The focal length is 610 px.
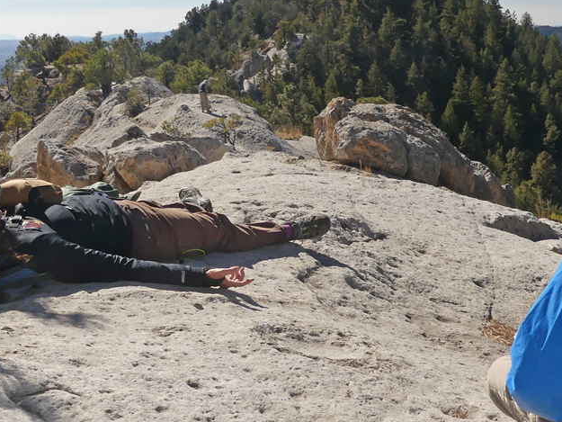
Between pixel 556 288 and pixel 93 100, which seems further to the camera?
pixel 93 100

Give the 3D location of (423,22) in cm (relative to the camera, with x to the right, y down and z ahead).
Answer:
(1155, -1522, 4871)

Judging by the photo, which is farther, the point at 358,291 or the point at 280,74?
the point at 280,74

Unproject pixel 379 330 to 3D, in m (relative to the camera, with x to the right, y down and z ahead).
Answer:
(0.70, 0.84, 4.21)

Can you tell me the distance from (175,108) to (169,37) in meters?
58.3

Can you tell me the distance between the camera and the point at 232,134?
11511 millimetres

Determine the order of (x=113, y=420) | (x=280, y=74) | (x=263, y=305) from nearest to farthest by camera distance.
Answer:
(x=113, y=420)
(x=263, y=305)
(x=280, y=74)

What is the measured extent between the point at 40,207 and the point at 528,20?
198 ft

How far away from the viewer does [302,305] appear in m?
4.30

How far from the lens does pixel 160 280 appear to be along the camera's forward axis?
13.9ft

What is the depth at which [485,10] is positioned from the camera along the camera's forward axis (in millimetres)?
51824

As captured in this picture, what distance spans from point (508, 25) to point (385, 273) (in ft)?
177

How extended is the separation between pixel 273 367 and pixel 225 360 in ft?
0.84

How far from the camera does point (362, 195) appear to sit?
24.2 feet

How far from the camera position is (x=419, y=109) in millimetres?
42923

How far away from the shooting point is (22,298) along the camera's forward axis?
3977 millimetres

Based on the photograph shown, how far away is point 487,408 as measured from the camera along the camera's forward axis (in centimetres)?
306

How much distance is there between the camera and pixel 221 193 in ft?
22.6

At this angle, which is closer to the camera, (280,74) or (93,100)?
(93,100)

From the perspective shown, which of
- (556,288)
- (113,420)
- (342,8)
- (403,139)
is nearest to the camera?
(556,288)

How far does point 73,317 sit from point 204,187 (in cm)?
386

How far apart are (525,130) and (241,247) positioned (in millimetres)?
45248

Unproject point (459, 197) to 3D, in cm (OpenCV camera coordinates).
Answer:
(259, -20, 857)
